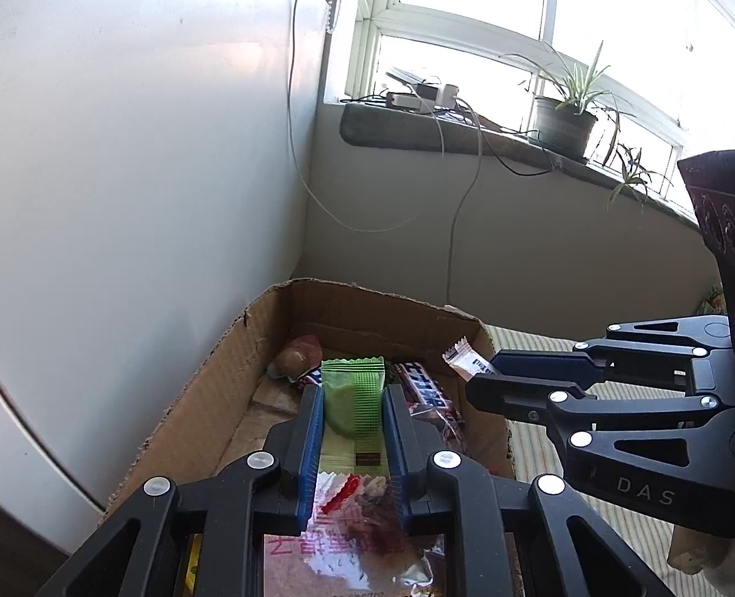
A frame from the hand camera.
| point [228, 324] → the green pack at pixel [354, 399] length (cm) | 27 |
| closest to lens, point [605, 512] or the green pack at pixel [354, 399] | green pack at pixel [354, 399] |
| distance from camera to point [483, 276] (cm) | 68 |
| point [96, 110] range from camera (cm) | 10 |
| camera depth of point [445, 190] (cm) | 61 |
